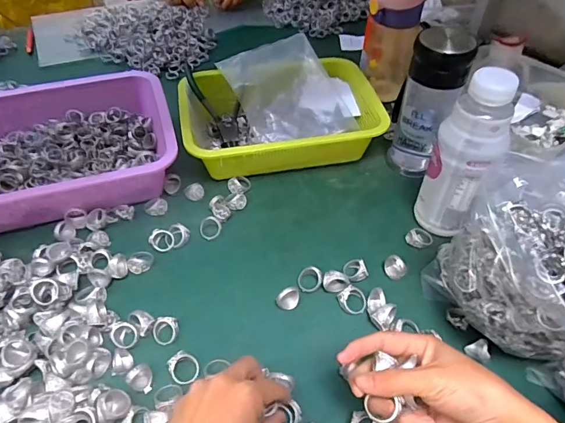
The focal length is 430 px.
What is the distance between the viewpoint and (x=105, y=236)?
0.499 m

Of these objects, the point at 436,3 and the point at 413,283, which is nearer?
the point at 413,283

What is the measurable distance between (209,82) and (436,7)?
493mm

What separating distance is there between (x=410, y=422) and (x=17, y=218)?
1.545ft

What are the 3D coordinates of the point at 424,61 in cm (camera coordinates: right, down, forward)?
(16.1, -17.0, 49.3)

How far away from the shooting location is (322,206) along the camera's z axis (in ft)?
1.829

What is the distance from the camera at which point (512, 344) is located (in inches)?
14.78

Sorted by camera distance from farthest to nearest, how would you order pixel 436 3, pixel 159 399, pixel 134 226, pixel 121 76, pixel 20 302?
pixel 436 3
pixel 121 76
pixel 134 226
pixel 20 302
pixel 159 399

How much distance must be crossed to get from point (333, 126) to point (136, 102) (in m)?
0.300

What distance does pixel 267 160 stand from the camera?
57.6cm

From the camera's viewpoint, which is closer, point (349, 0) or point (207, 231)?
point (207, 231)

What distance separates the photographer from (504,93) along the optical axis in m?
0.396

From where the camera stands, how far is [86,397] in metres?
0.370

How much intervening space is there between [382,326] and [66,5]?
1.372 m

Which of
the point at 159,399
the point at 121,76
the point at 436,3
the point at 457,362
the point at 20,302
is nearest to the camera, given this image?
the point at 457,362

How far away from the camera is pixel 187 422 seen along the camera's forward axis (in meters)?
0.279

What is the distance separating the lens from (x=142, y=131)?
0.598 metres

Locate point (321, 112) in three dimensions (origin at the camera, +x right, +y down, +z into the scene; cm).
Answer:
(5.5, -14.0, 61.0)

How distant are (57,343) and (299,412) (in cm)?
23.7

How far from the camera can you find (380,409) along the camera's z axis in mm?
328

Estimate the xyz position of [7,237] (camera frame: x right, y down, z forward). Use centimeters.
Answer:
(-36.0, 3.5, 55.3)

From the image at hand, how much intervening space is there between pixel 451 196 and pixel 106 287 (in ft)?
1.279

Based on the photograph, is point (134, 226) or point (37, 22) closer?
point (134, 226)
